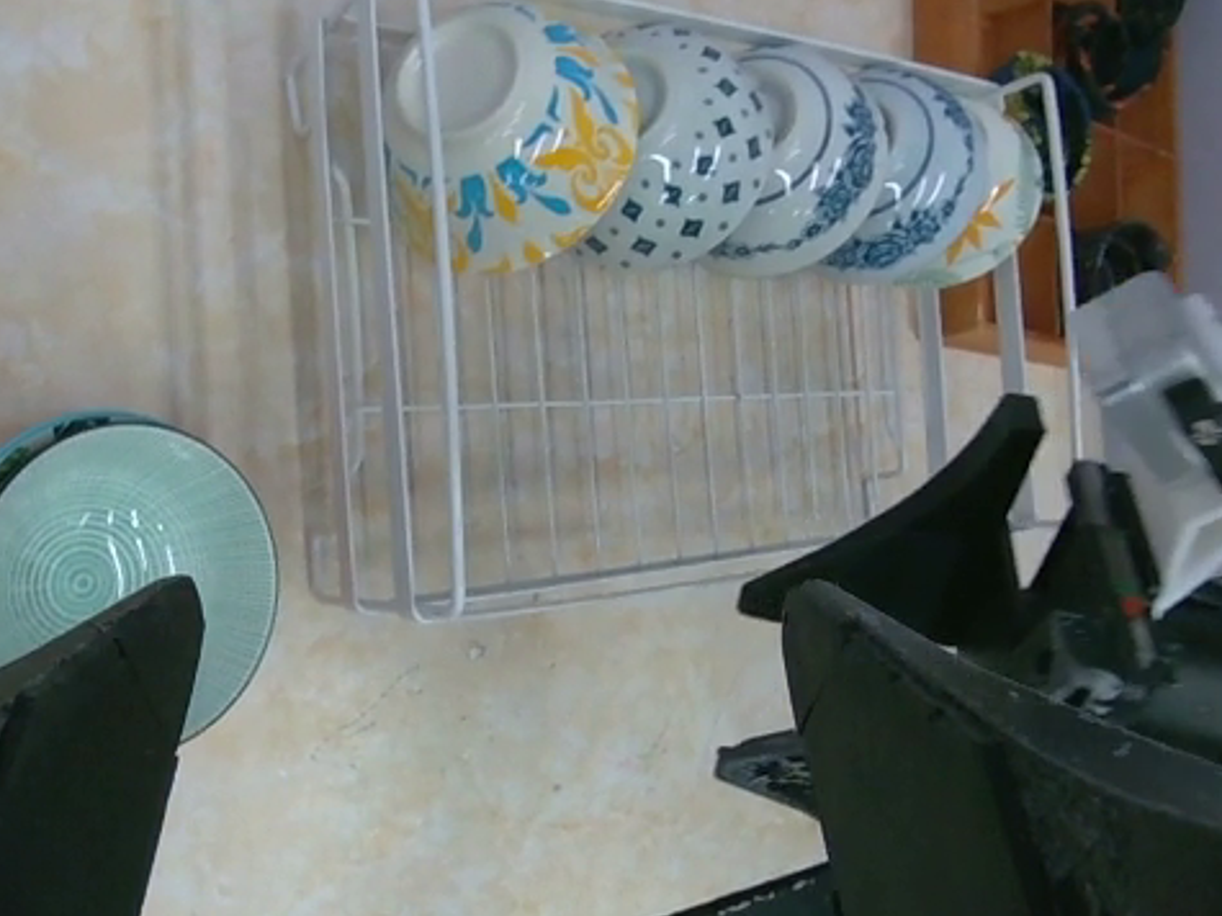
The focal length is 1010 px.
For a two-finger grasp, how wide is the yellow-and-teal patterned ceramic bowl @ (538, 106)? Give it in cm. approximately 10 cm
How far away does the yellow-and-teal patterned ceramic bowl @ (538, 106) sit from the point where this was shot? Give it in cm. approximately 39 cm
